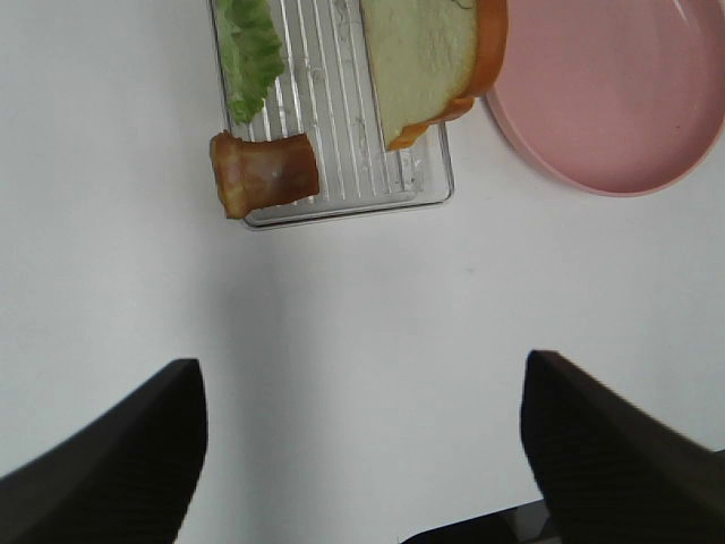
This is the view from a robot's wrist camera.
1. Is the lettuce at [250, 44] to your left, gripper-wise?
Yes.
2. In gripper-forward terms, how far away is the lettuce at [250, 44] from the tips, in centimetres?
28.3
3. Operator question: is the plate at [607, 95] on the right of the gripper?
Yes.
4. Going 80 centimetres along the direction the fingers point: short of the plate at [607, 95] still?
No.
